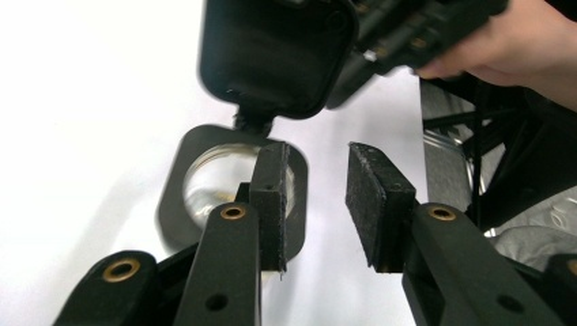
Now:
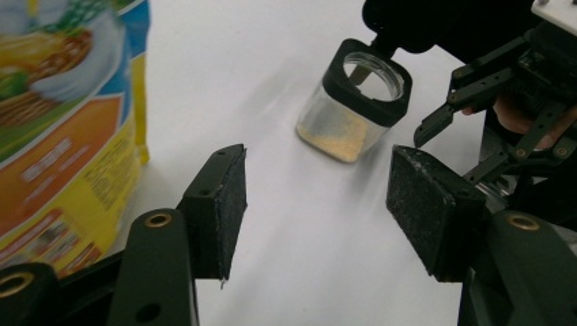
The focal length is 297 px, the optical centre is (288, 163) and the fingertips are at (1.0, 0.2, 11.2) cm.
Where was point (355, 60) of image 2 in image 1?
[215, 157]
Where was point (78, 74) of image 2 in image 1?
out of view
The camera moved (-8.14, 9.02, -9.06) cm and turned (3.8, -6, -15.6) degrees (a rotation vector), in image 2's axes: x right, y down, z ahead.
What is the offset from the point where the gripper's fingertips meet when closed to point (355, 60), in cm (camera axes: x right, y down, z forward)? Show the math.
Same point in image 1: (215, 157)
Lens distortion: small
Corrected for the turn = (215, 157) rotated by (-3.8, 6, 15.6) degrees = (249, 162)
Shift in x = 249 - 355 = -106 px
Pixels from centre = 249 - 288 = -39 px
Depth = (focal length * move right - pixels from centre * move ahead) / shift = (297 * (-8.14) - (-39) * (-9.06)) / (-106) = (-2417.58 - 353.34) / (-106) = -2770.92 / (-106) = 26.1 cm
Right of the camera = (x - centre x) * depth / focal length = (355 - 288) * 26.1 / 297 = 5.9 cm
Down from the camera = (y - centre y) * depth / focal length = (60 - 163) * 26.1 / 297 = -9.1 cm
From the fingertips = (right, down, depth) - fingertips = (5.9, -9.1, 26.1) - (1.0, 0.2, 11.2) = (4.9, -9.3, 14.9) cm
Between the fingers? no
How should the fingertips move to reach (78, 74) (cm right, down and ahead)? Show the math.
Same point in image 1: out of view, so can't triangulate
Depth by eye ~ 10.1 cm
Right of the camera ~ -7.3 cm
Down from the camera ~ -3.1 cm
From the fingertips = (right, down, depth) - fingertips = (-7.3, -3.1, 10.1) - (1.0, 0.2, 11.2) = (-8.3, -3.3, -1.1) cm
Between the fingers? no
